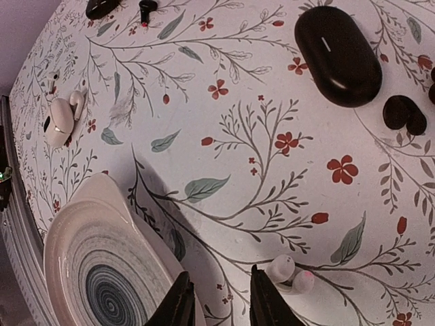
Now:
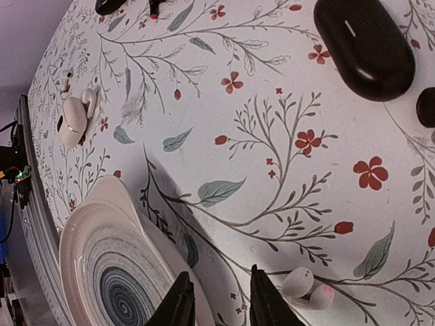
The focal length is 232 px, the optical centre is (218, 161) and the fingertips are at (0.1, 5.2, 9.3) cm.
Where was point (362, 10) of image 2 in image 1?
[337, 27]
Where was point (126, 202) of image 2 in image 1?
[117, 199]
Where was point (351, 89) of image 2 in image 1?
[325, 97]
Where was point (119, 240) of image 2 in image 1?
[106, 238]
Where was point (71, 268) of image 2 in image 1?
[55, 269]
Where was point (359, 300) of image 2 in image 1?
[337, 284]
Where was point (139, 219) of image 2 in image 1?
[130, 214]
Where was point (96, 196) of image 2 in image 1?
[85, 194]
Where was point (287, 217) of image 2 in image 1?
[268, 210]
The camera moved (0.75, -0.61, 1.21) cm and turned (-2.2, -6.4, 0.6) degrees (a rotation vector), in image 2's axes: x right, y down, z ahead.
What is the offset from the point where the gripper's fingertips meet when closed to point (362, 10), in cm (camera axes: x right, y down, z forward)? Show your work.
In image 1: (337, 27)
Lens distortion: too large to triangulate
Depth ≈ 7.8 cm
Right of the camera ≈ 6.7 cm
Down from the camera ≈ -7.1 cm
Offset = (right, down, depth) − fingertips = (6.7, -7.1, 7.8) − (0.1, 5.2, 9.3) = (6.6, -12.3, -1.5) cm
Would closing now pinch that exact spot? no
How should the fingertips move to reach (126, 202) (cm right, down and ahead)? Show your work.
In image 1: (117, 199)
Lens distortion: small
Without the rotation = (117, 199) rotated by (2.2, 6.4, -0.6) degrees = (147, 189)
Disparity in x = 147 − 126 = 21 px
Pixels from centre = 147 − 218 = -71 px
Depth = (focal length × move right − pixels from centre × move ahead) ÷ disparity = (232 × 0.75 − (-71) × 1.21) ÷ 21 = (174 − (-85.91)) ÷ 21 = 259.91 ÷ 21 = 12.4 cm
Right of the camera ≈ -5.3 cm
Down from the camera ≈ 2.4 cm
Offset = (right, down, depth) − fingertips = (-5.3, 2.4, 12.4) − (0.1, 5.2, 9.3) = (-5.4, -2.8, 3.1) cm
Would closing now pinch that exact spot? no
